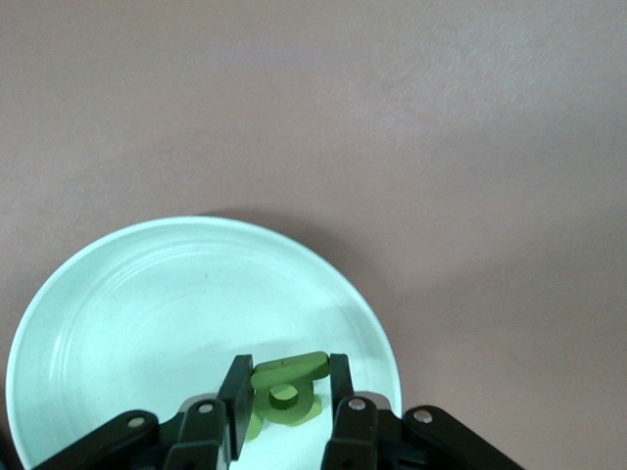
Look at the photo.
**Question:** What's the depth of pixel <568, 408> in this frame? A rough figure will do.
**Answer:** About 22 cm.

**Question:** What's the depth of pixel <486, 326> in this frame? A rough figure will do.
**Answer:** About 21 cm.

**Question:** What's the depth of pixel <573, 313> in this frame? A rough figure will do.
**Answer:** About 21 cm.

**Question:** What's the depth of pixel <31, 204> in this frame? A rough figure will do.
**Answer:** About 20 cm.

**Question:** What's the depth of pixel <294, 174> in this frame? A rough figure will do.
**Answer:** About 20 cm.

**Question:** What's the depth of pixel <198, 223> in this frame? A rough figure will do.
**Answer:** About 18 cm.

